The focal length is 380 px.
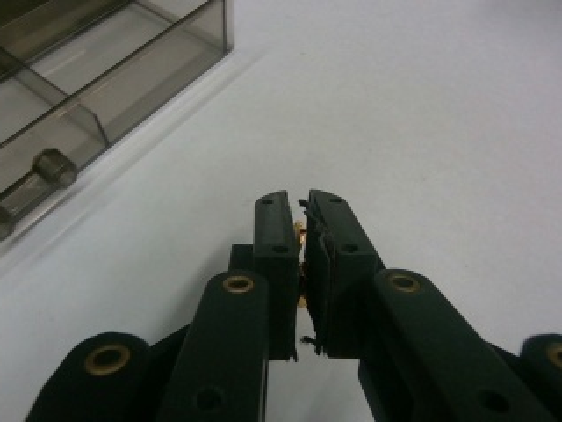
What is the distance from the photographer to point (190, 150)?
6.00 inches

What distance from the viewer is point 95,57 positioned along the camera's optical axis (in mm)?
175

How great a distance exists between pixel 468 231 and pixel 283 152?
2.97 inches

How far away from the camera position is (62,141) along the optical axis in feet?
0.415

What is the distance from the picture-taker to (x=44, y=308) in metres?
0.117

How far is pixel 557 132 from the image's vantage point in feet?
0.565

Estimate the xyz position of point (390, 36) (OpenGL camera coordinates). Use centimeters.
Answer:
(5.6, 9.0, -19.8)

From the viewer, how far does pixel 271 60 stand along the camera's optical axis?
0.599 ft

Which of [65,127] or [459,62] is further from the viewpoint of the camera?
[459,62]

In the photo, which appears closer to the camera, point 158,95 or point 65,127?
point 65,127

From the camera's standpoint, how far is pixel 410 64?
0.618ft

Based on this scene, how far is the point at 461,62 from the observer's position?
0.629ft

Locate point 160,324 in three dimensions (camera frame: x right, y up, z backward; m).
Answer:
(-0.038, -0.035, -0.117)

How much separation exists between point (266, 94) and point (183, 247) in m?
0.081

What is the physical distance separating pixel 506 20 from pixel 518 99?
6.2cm

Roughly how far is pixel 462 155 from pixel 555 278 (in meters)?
0.056

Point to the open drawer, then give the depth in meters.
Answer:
[2,166], 0.113 meters

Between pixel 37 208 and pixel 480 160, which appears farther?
pixel 480 160
